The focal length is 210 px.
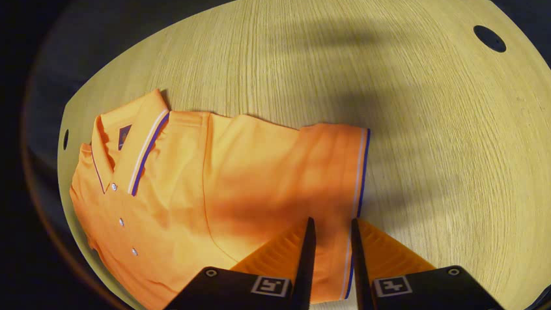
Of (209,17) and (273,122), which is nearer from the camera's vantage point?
(273,122)

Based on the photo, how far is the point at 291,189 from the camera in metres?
0.148

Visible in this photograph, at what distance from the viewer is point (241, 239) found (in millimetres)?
151

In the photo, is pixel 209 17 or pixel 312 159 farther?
pixel 209 17

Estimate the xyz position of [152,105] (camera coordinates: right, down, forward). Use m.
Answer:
(-0.133, -0.052, 0.186)

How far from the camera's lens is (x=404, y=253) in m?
0.083

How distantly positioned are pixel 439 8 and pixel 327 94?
0.661 ft

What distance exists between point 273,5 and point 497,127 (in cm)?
27.5

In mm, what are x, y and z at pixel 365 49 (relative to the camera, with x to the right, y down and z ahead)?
(72, -102, 143)

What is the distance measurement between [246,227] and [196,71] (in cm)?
17.2

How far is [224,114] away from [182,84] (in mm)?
74

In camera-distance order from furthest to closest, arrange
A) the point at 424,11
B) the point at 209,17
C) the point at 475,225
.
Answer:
the point at 209,17
the point at 424,11
the point at 475,225

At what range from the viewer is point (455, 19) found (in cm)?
11.8

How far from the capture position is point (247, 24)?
18.6 cm

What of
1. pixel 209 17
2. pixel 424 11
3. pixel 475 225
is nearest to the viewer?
pixel 475 225

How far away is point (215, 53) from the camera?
7.38 inches

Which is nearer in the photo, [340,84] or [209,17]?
[340,84]

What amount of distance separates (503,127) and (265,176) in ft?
0.688

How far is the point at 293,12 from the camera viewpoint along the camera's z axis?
0.173 meters

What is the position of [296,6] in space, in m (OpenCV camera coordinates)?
(0.011, -0.181, 0.174)

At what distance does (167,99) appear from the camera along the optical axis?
0.649ft

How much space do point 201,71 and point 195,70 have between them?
0.011 meters

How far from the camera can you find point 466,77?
112 millimetres
